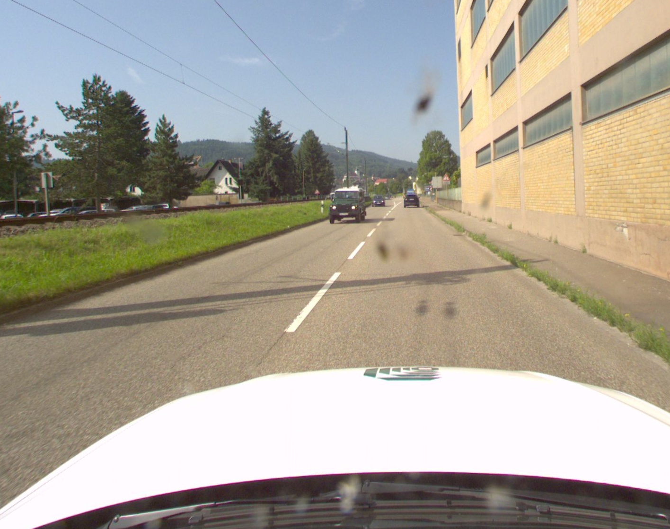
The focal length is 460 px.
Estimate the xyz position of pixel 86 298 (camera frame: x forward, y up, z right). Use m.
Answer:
(7.99, -0.45, -3.82)

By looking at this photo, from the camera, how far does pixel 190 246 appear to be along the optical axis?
1268 centimetres

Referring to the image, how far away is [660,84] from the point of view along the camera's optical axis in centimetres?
640

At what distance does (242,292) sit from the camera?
25.7 feet

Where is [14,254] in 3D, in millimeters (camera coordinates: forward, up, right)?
(8712, 250, -5375)

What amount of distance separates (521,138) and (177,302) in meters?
12.4

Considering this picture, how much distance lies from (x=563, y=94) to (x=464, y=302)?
23.7ft

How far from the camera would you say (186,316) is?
21.2ft

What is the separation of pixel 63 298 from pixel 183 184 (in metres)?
46.9

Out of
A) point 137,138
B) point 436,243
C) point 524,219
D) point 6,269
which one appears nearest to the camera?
point 6,269

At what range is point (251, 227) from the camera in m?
18.5

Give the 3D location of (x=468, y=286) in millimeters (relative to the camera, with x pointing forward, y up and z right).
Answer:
(7492, -353, 2242)

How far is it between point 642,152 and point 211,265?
9106mm

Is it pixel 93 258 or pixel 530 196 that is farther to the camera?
pixel 530 196

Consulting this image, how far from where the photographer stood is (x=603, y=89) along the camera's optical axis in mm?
8408

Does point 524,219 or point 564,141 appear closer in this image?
point 564,141

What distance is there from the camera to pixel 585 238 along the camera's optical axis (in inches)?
386

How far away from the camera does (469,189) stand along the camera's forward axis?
92.7 feet

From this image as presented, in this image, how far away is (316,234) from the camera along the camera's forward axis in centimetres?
1863

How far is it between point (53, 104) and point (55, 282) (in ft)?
121

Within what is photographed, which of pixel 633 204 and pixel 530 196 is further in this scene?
pixel 530 196

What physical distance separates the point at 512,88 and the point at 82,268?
14196 mm

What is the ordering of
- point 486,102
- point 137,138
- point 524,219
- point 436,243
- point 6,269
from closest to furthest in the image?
point 6,269
point 436,243
point 524,219
point 486,102
point 137,138
